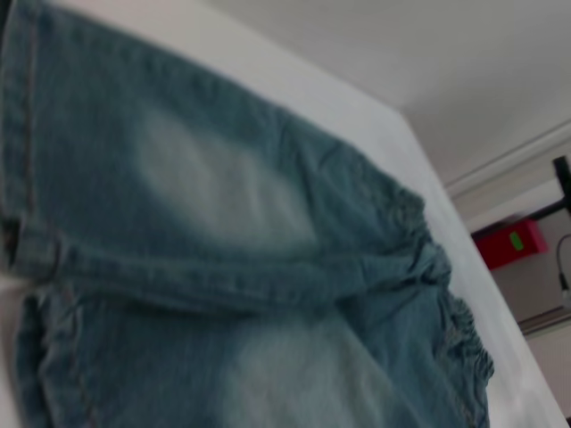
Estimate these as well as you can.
camera to the hem near [28, 245] distance pls
Answer "can't see it" if you can't see it.
217 mm
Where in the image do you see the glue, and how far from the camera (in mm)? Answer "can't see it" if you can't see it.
can't see it
